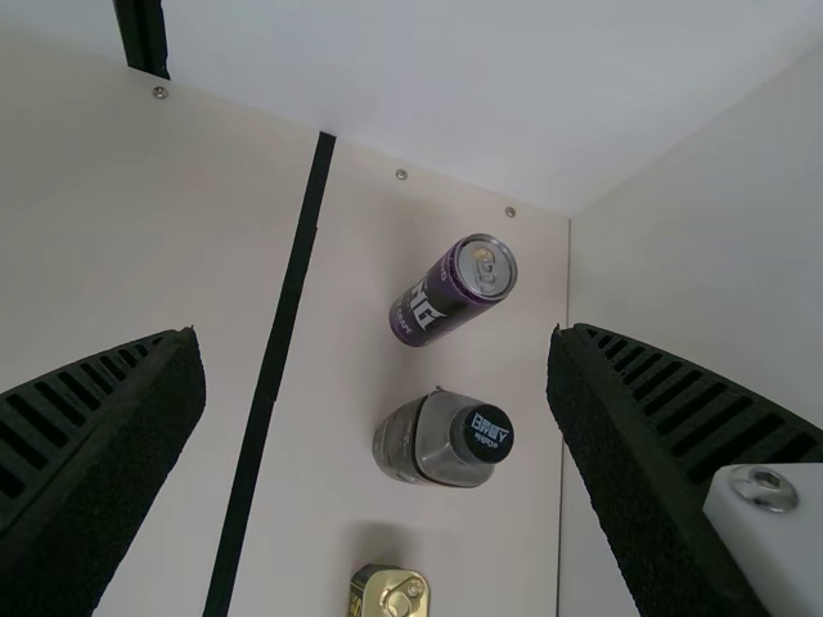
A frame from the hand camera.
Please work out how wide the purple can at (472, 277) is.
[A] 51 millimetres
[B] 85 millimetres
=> [A] 51 millimetres
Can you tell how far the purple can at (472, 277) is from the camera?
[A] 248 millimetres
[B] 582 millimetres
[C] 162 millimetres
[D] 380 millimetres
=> [D] 380 millimetres
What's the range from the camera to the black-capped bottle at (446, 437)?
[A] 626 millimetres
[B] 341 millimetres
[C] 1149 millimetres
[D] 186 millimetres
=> [B] 341 millimetres
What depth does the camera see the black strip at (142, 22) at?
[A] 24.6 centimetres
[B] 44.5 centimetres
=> [B] 44.5 centimetres
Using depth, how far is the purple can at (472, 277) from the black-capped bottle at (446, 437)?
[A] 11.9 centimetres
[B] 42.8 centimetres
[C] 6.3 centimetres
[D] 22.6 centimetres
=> [A] 11.9 centimetres
